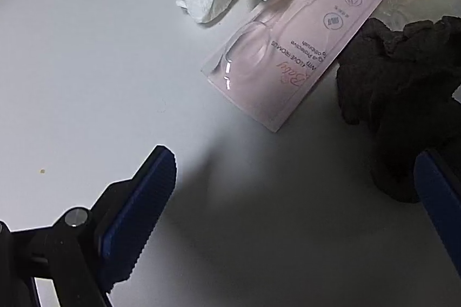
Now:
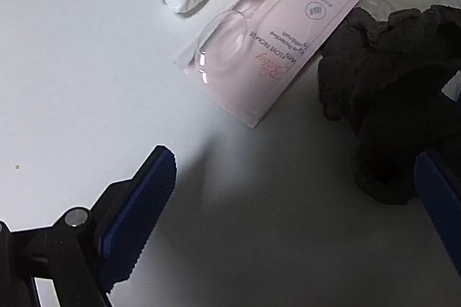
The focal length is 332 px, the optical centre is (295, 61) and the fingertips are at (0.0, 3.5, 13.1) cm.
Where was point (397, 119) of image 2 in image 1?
[411, 122]
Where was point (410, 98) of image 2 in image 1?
[420, 102]
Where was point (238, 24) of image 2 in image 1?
[260, 34]
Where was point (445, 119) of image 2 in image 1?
[451, 122]
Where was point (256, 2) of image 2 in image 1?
[276, 13]
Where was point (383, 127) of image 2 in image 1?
[398, 130]
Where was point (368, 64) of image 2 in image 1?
[384, 71]
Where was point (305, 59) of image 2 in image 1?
[324, 67]
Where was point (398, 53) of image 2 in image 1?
[411, 61]
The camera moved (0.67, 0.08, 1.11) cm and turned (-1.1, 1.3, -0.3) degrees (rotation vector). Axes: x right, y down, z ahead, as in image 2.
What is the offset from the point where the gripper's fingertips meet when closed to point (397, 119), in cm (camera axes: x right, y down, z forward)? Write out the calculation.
Same point in image 1: (411, 122)
Lens distortion: small
Without the rotation = (411, 122) rotated by (1.1, -1.3, 0.3) degrees = (402, 116)
Disparity in x = 402 − 397 = 5 px, too small to triangulate
Depth ≈ 13.7 cm
Right of the camera ≈ 4.4 cm
Down from the camera ≈ 2.5 cm
Offset = (right, down, depth) − fingertips = (4.4, 2.5, 13.7) − (0.0, 3.5, 13.1) = (4.4, -1.0, 0.6) cm
Would closing now pinch that exact spot? maybe
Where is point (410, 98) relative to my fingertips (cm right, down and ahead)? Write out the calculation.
Same point in image 1: (420, 102)
Lens distortion: small
Without the rotation = (420, 102) rotated by (1.1, -1.3, 0.3) degrees = (411, 96)
Disparity in y = 96 − 98 = -2 px, too small to triangulate
Depth ≈ 13.6 cm
Right of the camera ≈ 4.9 cm
Down from the camera ≈ 1.6 cm
Offset = (right, down, depth) − fingertips = (4.9, 1.6, 13.6) − (0.0, 3.5, 13.1) = (4.9, -1.9, 0.5) cm
Would closing now pinch that exact spot? maybe
